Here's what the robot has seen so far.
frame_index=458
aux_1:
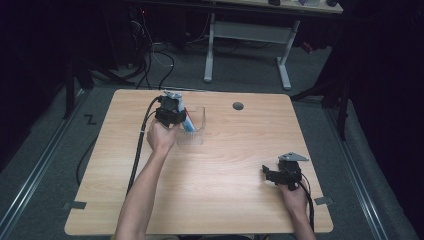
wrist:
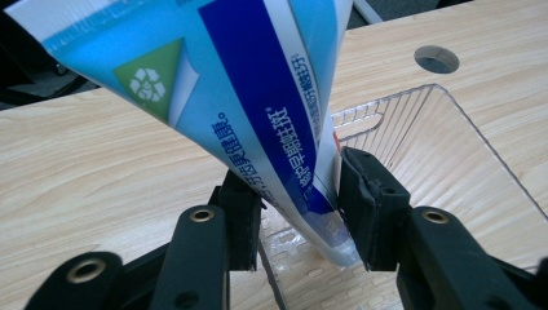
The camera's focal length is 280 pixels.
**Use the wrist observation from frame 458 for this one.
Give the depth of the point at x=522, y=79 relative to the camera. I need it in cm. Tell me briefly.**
It's about 30.1 centimetres away.

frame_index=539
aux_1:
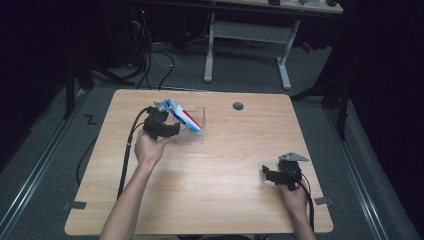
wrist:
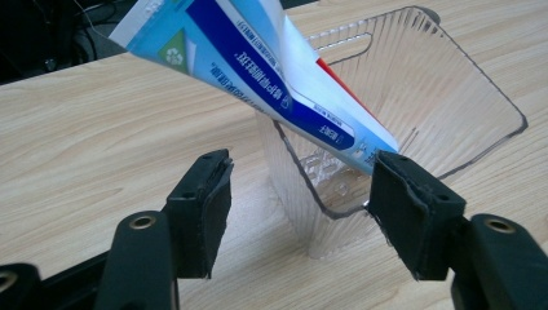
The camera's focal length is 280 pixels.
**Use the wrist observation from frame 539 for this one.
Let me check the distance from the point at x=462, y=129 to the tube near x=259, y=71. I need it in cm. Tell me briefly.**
Approximately 13.1 centimetres.

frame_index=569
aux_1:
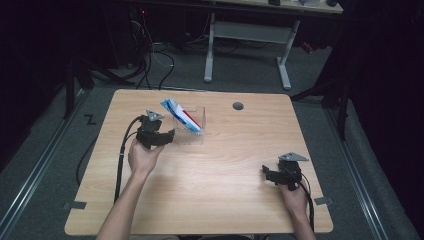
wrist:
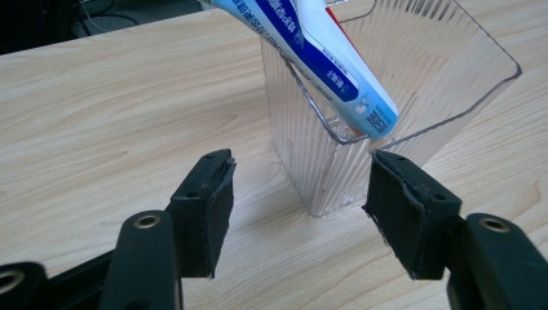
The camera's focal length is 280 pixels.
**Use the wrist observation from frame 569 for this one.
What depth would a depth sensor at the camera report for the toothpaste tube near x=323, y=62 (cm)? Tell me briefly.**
It's 13.8 centimetres away.

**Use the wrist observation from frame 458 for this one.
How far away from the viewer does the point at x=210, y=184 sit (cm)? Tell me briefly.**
That's 23.9 centimetres.

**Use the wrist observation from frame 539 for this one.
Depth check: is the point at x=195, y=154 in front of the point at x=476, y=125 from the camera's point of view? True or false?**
false

